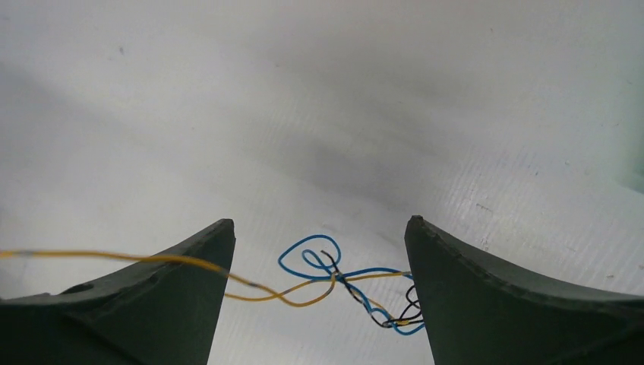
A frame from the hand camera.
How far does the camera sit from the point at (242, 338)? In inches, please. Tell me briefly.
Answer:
The point at (242, 338) sits 10.5 in from the camera.
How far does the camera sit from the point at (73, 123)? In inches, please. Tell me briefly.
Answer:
The point at (73, 123) sits 11.1 in from the camera.
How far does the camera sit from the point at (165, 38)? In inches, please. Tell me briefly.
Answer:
The point at (165, 38) sits 10.0 in from the camera.
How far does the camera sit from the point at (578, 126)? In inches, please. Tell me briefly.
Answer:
The point at (578, 126) sits 7.9 in from the camera.
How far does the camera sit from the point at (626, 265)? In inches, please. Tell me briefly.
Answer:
The point at (626, 265) sits 7.9 in from the camera.
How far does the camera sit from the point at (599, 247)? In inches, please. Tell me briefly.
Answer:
The point at (599, 247) sits 8.0 in from the camera.
